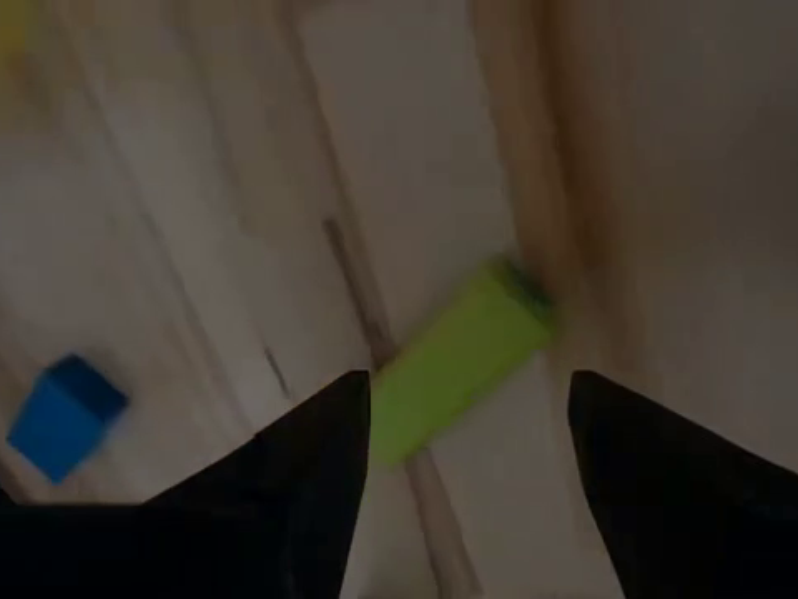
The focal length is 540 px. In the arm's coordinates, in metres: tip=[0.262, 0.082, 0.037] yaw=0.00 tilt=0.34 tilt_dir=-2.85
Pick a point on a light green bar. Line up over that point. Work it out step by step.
Light green bar: pixel (458, 356)
Where the gripper would land: (504, 336)
Error right in the image ≈ -0.012 m
Error up in the image ≈ -0.007 m
Image right, in the arm's axes = (cos(yaw), sin(yaw)) = (cos(0.00), sin(0.00)) = (1.000, 0.000)
Image up, in the arm's axes = (-sin(yaw), cos(yaw)) = (0.000, 1.000)
Move = error right × image right + error up × image up = -0.012 × (1.000, 0.000) + (-0.007) × (0.000, 1.000) = (-0.012, -0.007) m
New position = tip + move = (0.262, 0.082) + (-0.012, -0.007) = (0.250, 0.075) m
Distance to move = √((-0.012)² + (-0.007)²) = 0.014 m
Lined up to begin with (within 0.02 m)? 0.014 < 0.02, so yes
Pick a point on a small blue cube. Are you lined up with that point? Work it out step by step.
Small blue cube: pixel (64, 418)
Where the gripper would land: (504, 336)
Error right in the image ≈ -0.166 m
Error up in the image ≈ -0.061 m
Image right, in the arm's axes = (cos(yaw), sin(yaw)) = (cos(0.00), sin(0.00)) = (1.000, 0.000)
Image up, in the arm's axes = (-sin(yaw), cos(yaw)) = (0.000, 1.000)
Move = error right × image right + error up × image up = -0.166 × (1.000, 0.000) + (-0.061) × (0.000, 1.000) = (-0.166, -0.061) m
New position = tip + move = (0.262, 0.082) + (-0.166, -0.061) = (0.096, 0.021) m
Distance to move = √((-0.166)² + (-0.061)²) = 0.177 m
Lined up (within 0.02 m)? 0.177 ≥ 0.02, so no
